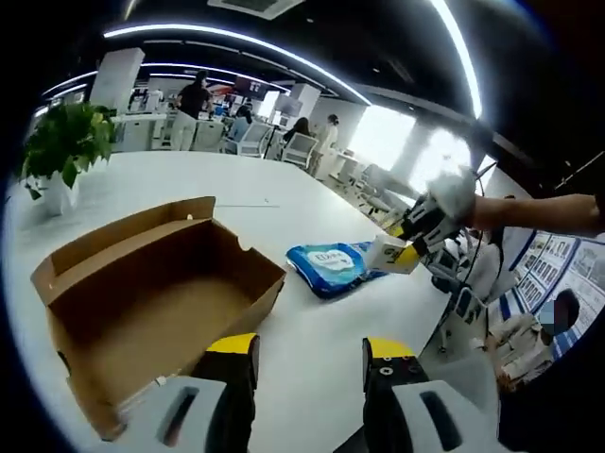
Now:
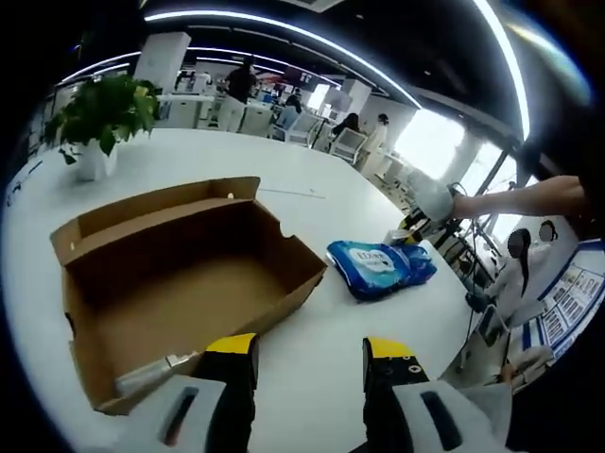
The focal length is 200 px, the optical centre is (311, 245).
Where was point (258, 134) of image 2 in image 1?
[211, 149]
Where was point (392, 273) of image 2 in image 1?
[352, 269]
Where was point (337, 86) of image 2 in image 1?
[287, 91]
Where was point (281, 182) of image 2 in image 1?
[236, 196]
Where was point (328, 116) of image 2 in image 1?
[278, 123]
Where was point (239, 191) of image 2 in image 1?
[197, 211]
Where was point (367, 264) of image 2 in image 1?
[326, 265]
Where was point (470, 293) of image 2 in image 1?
[436, 277]
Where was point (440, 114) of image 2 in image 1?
[390, 109]
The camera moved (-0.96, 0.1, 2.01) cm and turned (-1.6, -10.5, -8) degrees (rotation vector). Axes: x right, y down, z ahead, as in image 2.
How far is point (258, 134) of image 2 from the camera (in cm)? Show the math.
Same point in image 1: (211, 149)
Lens distortion: too large to triangulate
Estimated depth ≈ 251.3 cm
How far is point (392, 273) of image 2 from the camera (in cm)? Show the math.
Same point in image 1: (352, 269)
Lens distortion: too large to triangulate
Estimated depth ≈ 36.5 cm
